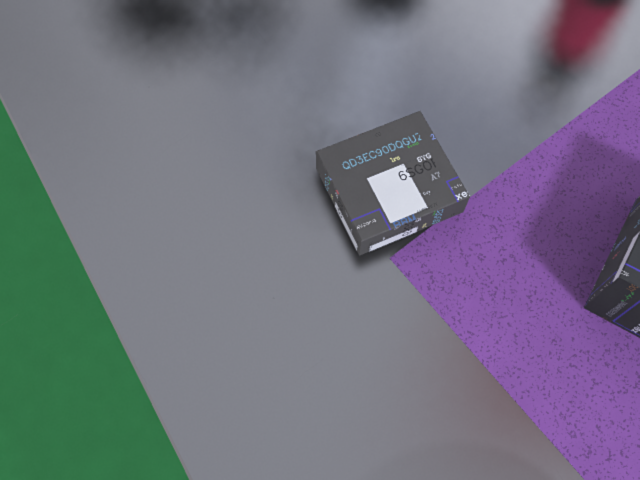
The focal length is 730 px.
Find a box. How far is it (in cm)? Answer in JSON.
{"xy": [390, 182], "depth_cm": 50.5}
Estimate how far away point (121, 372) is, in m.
1.198
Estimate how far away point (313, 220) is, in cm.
52.4
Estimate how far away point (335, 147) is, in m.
0.515
